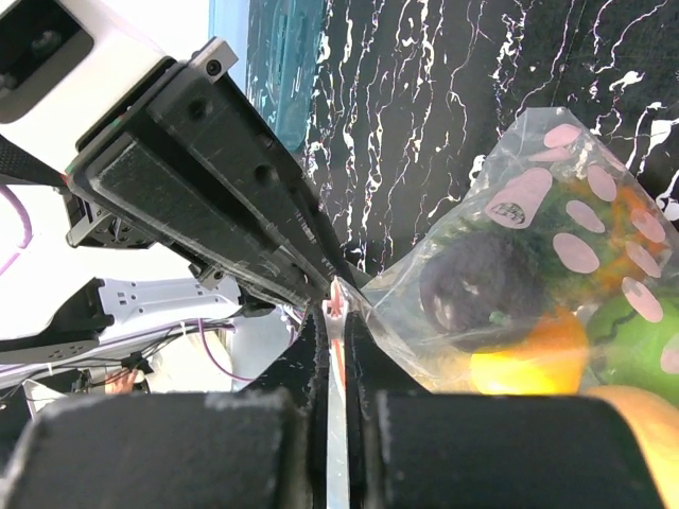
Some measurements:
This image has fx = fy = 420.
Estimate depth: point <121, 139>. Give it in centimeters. approximately 13.5 centimeters
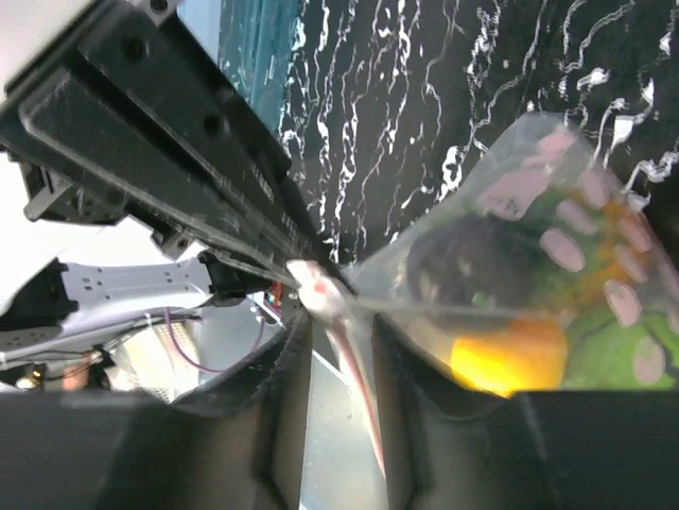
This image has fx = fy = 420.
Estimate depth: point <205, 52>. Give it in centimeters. approximately 16.8 centimeters
